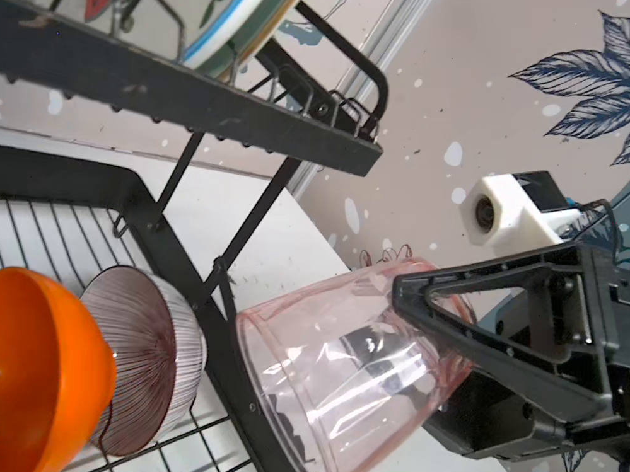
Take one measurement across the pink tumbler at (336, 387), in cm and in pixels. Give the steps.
True size ~ 7.4 cm
Edge pixels: (267, 414), (437, 349)
Apparent size = sqrt((437 - 267)**2 + (414 - 349)**2) = 182 px
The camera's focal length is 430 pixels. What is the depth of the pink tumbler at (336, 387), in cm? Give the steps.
Distance from the camera = focal length * true size / apparent size = 430 * 7.4 / 182 = 17.5 cm
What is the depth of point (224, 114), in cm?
15.6
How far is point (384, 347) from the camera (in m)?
0.17
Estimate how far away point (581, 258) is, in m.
0.17
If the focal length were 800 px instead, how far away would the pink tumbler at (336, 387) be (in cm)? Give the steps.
Distance from the camera = focal length * true size / apparent size = 800 * 7.4 / 182 = 32.5 cm
